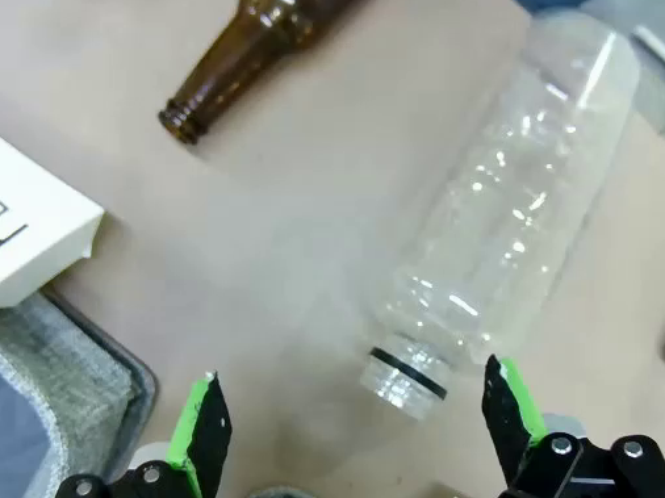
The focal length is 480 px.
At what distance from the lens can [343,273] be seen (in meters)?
0.26

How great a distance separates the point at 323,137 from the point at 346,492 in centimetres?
19.8

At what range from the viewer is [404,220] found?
264mm

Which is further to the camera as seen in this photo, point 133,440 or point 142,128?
point 142,128

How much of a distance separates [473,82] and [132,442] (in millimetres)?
292

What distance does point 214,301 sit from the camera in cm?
24.6

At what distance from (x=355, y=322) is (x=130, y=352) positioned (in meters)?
0.12

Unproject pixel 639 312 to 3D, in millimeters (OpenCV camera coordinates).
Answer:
(206, 40, 273)

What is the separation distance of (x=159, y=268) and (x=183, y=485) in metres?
0.17

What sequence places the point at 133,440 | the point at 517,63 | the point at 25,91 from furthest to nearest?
the point at 517,63 → the point at 25,91 → the point at 133,440

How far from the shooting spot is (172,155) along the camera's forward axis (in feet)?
0.84

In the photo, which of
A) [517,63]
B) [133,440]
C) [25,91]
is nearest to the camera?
[133,440]

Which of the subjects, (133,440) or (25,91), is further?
(25,91)

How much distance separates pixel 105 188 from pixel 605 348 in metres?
0.32

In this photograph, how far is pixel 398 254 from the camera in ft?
0.86

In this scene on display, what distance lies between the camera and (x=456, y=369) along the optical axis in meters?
0.25

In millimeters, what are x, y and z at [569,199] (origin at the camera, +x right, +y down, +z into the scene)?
(151, -33, 279)

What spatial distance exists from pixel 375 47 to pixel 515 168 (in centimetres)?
11.4

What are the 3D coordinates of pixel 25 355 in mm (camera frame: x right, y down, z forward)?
(-119, 40, 156)

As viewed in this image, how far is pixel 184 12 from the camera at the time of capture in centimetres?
26.9

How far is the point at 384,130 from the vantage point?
0.27 meters

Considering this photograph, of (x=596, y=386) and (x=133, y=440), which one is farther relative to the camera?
(x=596, y=386)

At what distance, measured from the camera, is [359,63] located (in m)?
0.28
